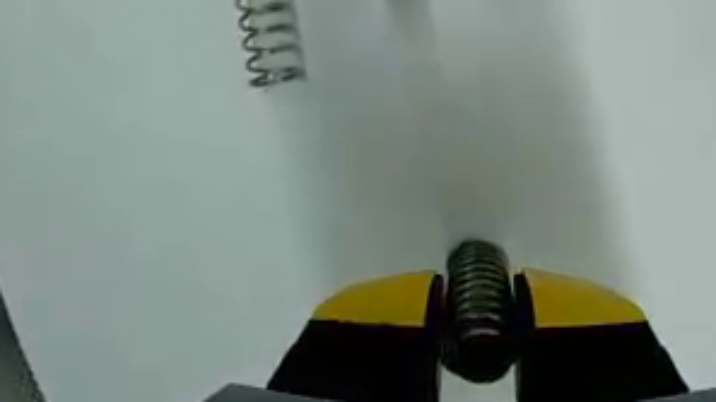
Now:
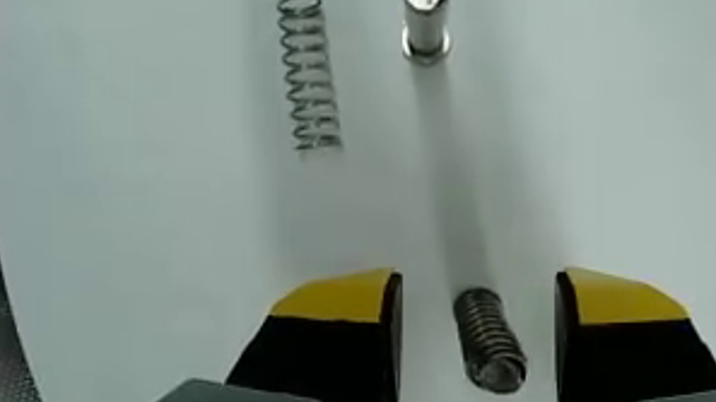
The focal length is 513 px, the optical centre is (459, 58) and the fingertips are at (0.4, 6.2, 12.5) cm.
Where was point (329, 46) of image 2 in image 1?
out of view
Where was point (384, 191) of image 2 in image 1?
[359, 128]
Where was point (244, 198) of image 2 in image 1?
[207, 148]
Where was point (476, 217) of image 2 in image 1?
[466, 153]
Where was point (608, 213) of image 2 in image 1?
[626, 140]
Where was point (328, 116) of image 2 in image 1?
[287, 44]
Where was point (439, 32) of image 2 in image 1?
out of view
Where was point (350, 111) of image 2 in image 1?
[315, 37]
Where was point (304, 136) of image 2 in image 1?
[259, 68]
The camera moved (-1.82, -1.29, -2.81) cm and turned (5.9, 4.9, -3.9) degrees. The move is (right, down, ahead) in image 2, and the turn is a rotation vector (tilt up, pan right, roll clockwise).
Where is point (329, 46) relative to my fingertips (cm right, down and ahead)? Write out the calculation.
In image 1: out of view, so can't triangulate
Depth by eye ≈ 17.5 cm
Right of the camera ≈ -4.6 cm
Down from the camera ≈ -0.4 cm
Offset = (right, down, depth) - fingertips = (-4.6, -0.4, 17.5) - (0.4, 6.2, 12.5) = (-5.0, -6.6, 5.0) cm
Would closing now pinch that exact spot? no
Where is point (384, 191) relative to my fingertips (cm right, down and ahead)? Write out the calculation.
In image 1: (359, 128)
Lens distortion: small
With the camera's turn undone = (359, 128) rotated by (-5.9, -4.9, 3.9) degrees = (304, 176)
Disparity in x = 304 - 384 = -80 px
Pixels from centre = 304 - 459 = -155 px
Depth = (focal length · move right - pixels from centre · move ahead) / disparity = (513 · (-1.82) - (-155) · (-2.81)) / (-80) = (-933.66 - 435.55) / (-80) = -1369.21 / (-80) = 17.1 cm
Right of the camera ≈ -2.6 cm
Down from the camera ≈ 4.6 cm
Offset = (right, down, depth) - fingertips = (-2.6, 4.6, 17.1) - (0.4, 6.2, 12.5) = (-3.0, -1.6, 4.6) cm
Would closing now pinch that exact spot? no
